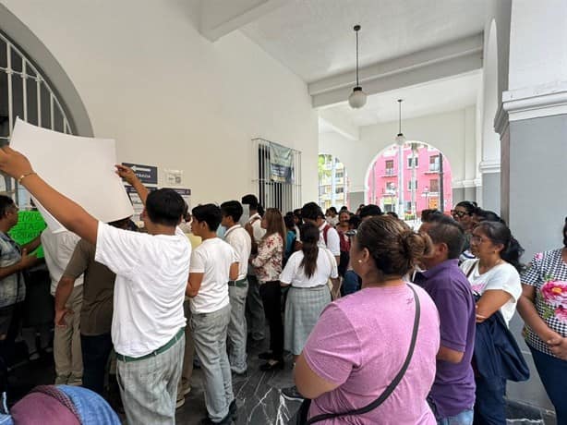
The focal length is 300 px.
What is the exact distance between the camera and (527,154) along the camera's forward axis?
2000 mm

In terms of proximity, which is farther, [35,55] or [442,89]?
[442,89]

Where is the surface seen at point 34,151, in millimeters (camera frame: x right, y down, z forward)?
(-925, -228, 1101)

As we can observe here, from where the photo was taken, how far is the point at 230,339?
2525 millimetres

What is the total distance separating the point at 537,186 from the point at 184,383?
2.86 m

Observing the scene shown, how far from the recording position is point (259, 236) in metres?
3.35

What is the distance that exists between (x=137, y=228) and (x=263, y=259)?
122cm

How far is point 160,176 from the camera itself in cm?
355

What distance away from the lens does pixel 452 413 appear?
3.84 feet

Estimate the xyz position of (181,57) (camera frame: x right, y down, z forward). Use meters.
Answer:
(-1.30, -1.98, 3.79)

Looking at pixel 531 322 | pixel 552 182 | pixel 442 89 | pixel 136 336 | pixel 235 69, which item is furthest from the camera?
pixel 442 89

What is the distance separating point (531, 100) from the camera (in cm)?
196

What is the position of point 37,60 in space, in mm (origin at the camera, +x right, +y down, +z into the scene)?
(-2227, -1375, 2680)

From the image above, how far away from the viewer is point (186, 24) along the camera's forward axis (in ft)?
12.7

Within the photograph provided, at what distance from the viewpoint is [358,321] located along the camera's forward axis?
29.6 inches

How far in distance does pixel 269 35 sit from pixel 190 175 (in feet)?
9.34

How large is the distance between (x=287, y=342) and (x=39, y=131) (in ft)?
6.95

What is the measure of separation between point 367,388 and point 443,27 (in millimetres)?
5763

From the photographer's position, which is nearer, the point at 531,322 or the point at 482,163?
the point at 531,322

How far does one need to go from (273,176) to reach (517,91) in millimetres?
3968

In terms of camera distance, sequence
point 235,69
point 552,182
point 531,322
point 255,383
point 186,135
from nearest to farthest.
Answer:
1. point 531,322
2. point 552,182
3. point 255,383
4. point 186,135
5. point 235,69

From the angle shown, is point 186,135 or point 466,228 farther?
point 186,135

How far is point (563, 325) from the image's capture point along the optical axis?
144 cm
